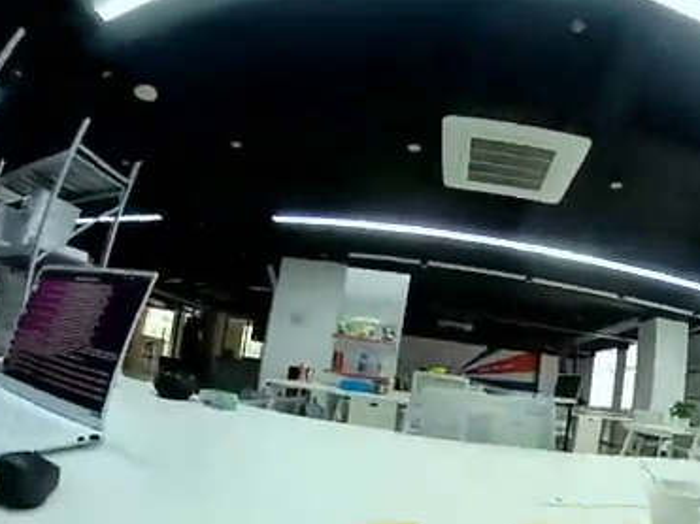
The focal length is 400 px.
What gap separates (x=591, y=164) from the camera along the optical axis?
2.570m

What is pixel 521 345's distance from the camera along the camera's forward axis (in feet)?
16.477

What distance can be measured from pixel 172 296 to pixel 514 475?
18.477ft

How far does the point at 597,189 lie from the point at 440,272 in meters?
2.607

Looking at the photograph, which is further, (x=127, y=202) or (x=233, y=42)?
(x=127, y=202)

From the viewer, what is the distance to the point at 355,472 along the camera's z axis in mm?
561

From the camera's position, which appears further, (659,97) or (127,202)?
(127,202)

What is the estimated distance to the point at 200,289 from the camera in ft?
17.932

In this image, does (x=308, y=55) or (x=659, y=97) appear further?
(x=308, y=55)

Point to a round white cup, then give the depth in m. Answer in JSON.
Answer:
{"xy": [685, 507], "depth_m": 0.223}

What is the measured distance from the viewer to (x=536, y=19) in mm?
1670

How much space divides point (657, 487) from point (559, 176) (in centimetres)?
264.6

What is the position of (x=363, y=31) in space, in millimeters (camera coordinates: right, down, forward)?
(-19, -1363, 2071)

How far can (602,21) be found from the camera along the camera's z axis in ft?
4.912

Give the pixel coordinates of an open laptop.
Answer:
(40, 362)

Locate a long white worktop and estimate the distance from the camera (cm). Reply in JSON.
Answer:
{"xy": [297, 519], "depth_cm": 33.5}

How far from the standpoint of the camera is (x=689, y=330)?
15.630 feet

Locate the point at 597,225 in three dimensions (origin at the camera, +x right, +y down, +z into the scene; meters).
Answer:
(2.309, -0.453, 3.305)

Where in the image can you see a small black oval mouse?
(23, 479)

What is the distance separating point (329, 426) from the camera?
98.6cm

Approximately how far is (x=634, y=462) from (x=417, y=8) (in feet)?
7.398
